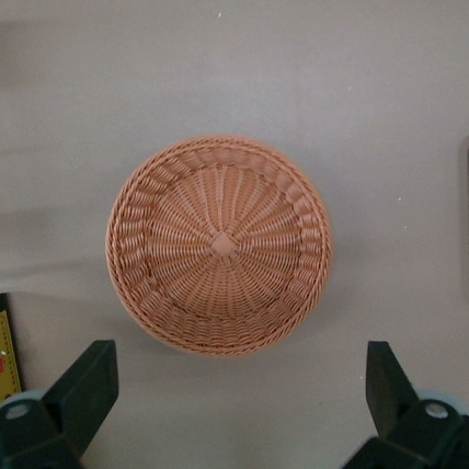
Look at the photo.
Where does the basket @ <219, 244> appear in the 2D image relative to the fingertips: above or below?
In the 2D image, the basket @ <219, 244> is above the fingertips.

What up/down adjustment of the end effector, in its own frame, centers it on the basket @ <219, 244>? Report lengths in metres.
Go 0.065 metres down.

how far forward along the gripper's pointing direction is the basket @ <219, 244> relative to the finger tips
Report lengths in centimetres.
About 42.7 centimetres along the axis.

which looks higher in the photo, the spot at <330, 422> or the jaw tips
The jaw tips are higher in the photo.

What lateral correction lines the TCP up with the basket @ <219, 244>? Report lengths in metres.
I'd say 0.065 metres left.

